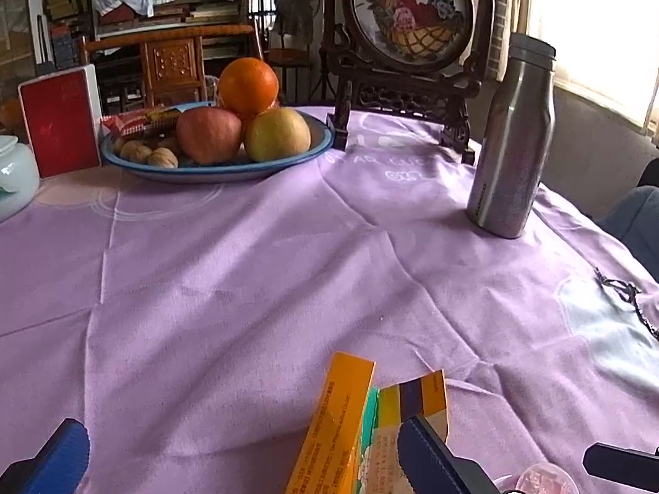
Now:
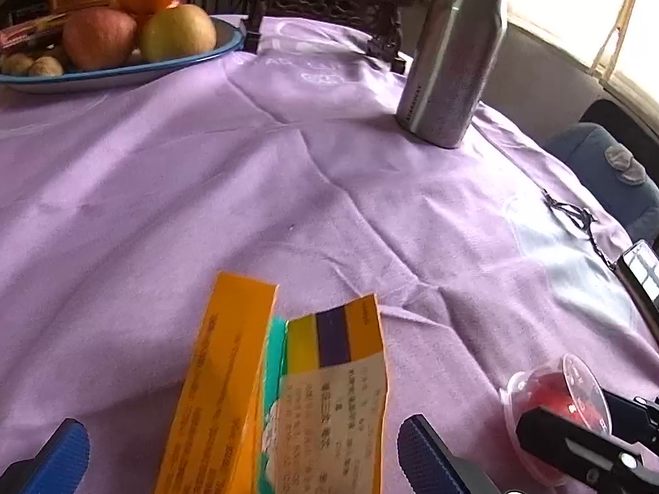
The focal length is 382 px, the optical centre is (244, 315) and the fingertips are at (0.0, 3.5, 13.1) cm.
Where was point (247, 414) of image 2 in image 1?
[352, 449]
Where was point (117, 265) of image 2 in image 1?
[251, 343]
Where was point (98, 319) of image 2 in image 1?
[239, 382]
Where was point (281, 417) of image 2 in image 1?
[372, 457]
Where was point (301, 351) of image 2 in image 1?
[388, 411]
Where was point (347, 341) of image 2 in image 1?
[421, 404]
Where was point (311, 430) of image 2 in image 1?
[393, 466]
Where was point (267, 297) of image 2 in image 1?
[367, 370]
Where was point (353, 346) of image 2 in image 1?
[425, 407]
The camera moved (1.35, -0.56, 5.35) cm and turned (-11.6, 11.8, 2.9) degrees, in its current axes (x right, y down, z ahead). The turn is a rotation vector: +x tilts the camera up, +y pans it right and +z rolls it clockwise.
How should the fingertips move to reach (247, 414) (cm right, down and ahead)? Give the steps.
Same point in image 1: (352, 449)
Lens distortion: too large to triangulate
Depth by eye ≈ 10.4 cm
Right of the camera = (x − centre x) × depth ÷ focal length = (247 − 244) × 10.4 ÷ 382 = 0.1 cm
Down from the camera = (y − centre y) × depth ÷ focal length = (414 − 315) × 10.4 ÷ 382 = 2.7 cm
From the fingertips = (right, down, depth) − fingertips = (0.1, 2.7, 10.4) − (0.0, 3.5, 13.1) = (0.1, -0.8, -2.7) cm
Between the fingers? maybe
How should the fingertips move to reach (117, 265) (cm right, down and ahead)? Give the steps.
Same point in image 1: (251, 343)
Lens distortion: too large to triangulate
Depth by eye ≈ 15.9 cm
Right of the camera ≈ -5.5 cm
Down from the camera ≈ -2.2 cm
From the fingertips = (right, down, depth) − fingertips = (-5.5, -2.2, 15.9) − (0.0, 3.5, 13.1) = (-5.5, -5.7, 2.8) cm
Between the fingers? no
